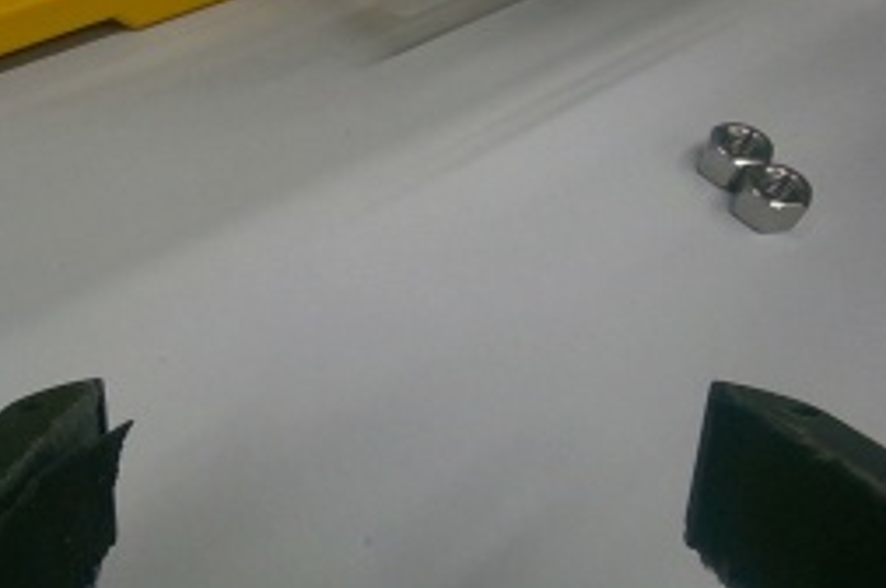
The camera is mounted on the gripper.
I'm about to grab the nut at (772, 201). How wide is it?
2.2 cm

What's the camera's distance to the nut at (772, 201)?
25.1 cm

